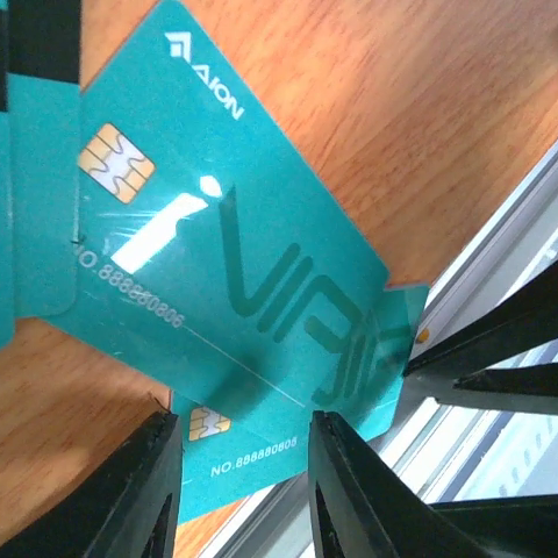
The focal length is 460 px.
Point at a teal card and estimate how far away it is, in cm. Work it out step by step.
Position in the image: (228, 279)
Edges: (139, 368), (273, 122)
Span in pixels = √((273 - 139)² + (368 - 122)²) = 280 px
Actual span ≈ 5.4 cm
Depth = focal length · actual span / span in pixels = 460 · 5.4 / 280 = 8.9 cm
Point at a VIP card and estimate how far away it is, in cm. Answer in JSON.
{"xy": [42, 28], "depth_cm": 6.1}
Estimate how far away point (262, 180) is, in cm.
9.0
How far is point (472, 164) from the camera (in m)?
0.132
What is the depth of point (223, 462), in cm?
10.7
